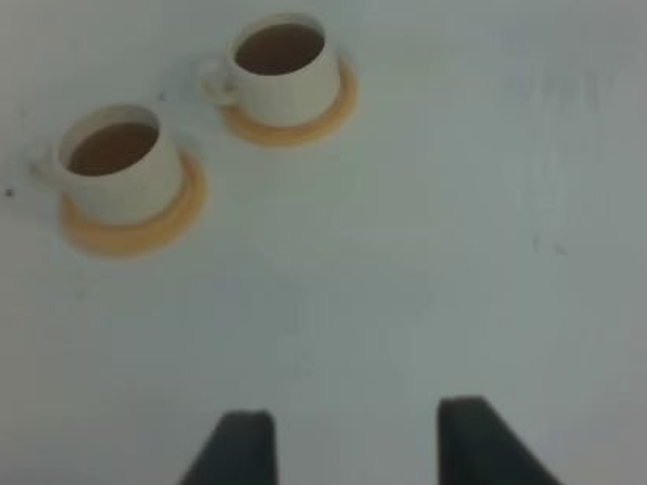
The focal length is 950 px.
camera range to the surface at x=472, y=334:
40.1 cm
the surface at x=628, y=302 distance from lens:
40.2 cm
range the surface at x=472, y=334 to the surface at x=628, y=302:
6.6 cm
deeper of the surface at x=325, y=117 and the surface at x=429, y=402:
the surface at x=325, y=117
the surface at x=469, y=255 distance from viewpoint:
42.7 cm
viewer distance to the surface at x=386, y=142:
47.7 cm
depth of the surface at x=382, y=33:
52.9 cm
